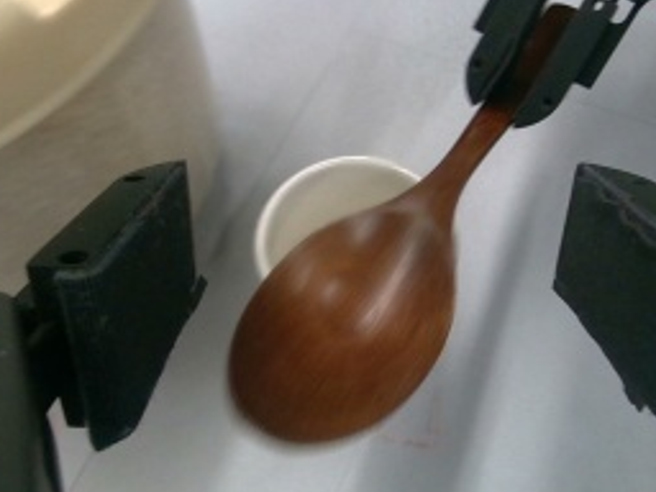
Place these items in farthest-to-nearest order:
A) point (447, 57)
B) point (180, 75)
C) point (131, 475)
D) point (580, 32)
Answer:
point (447, 57)
point (131, 475)
point (180, 75)
point (580, 32)

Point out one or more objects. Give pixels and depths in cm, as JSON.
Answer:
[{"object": "cup", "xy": [319, 201], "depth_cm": 19.4}, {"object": "wooden spoon", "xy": [362, 311], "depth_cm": 11.1}]

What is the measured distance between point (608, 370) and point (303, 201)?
0.459ft

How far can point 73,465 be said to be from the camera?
0.712ft

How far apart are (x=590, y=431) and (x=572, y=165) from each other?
12.3 cm

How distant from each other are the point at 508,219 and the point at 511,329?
5.2 centimetres

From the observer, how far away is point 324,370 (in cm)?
12.1

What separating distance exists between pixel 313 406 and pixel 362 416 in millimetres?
12

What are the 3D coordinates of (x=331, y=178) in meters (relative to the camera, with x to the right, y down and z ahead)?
(0.001, -0.023, 0.189)

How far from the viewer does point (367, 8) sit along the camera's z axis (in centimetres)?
31.5

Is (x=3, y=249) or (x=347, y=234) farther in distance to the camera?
(x=3, y=249)

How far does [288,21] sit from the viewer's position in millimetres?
314

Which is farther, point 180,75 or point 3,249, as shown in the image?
point 180,75

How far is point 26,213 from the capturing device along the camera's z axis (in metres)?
0.159

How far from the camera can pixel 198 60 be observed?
0.697ft

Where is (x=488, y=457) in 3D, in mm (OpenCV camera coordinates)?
(61, 80, 208)

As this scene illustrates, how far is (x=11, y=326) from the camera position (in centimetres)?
7.3

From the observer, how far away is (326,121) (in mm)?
281
